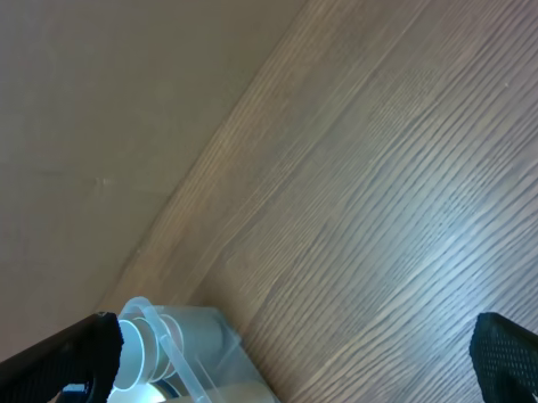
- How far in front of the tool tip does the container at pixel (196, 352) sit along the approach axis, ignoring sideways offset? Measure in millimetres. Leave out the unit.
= 265
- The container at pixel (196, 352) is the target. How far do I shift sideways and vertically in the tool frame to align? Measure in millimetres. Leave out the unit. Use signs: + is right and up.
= -119, -293
